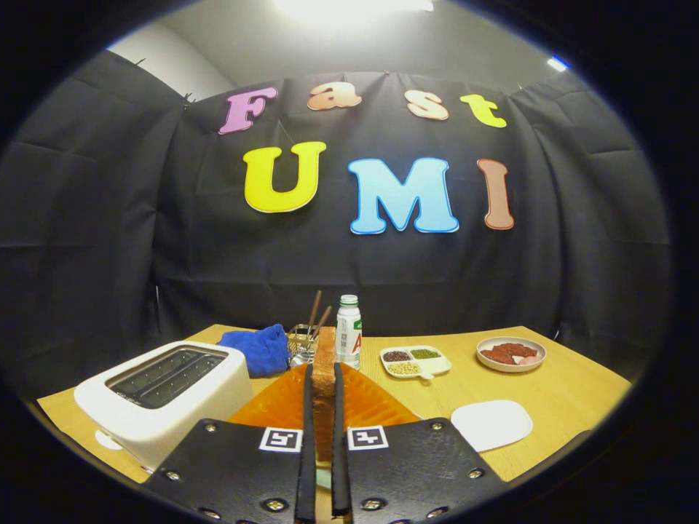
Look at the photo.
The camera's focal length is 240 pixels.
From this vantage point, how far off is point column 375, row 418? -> It's 7.3cm away.
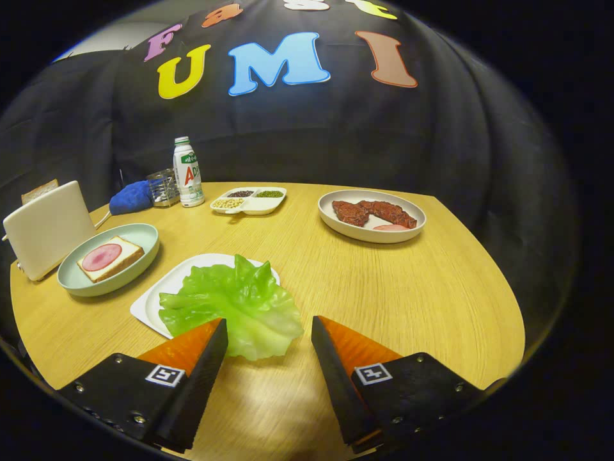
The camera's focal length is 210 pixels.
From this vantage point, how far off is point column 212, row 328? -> It's 11.4cm away.
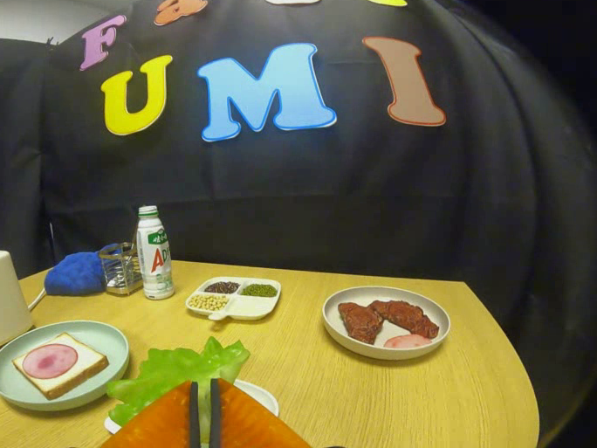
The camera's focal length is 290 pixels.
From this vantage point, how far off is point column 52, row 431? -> It's 12.3cm away.
